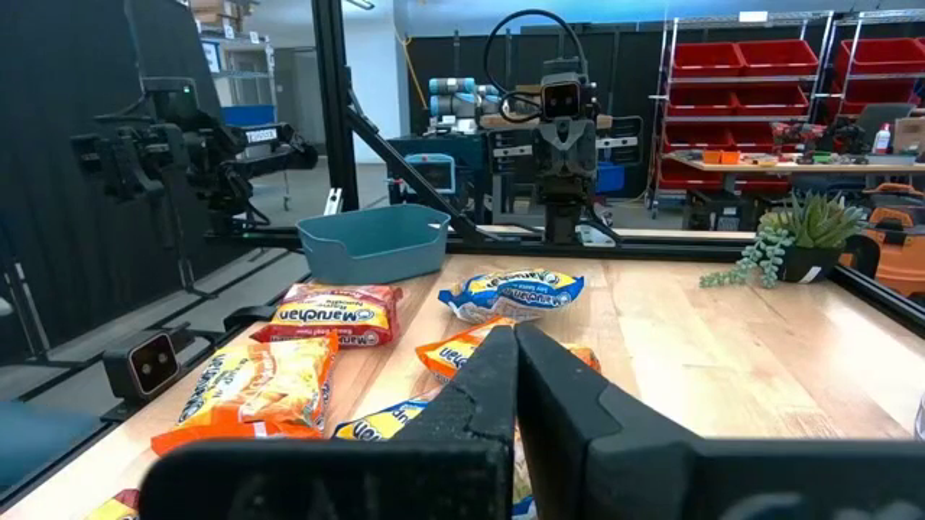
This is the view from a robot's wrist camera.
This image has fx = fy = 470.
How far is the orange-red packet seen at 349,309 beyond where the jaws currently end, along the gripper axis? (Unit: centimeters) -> Something like 34 cm.
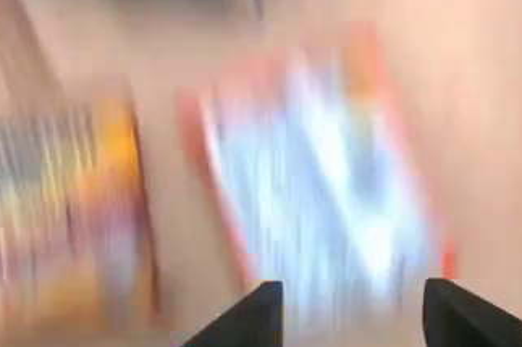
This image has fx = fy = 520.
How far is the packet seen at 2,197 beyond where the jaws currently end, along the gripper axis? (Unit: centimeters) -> Something like 13 cm.
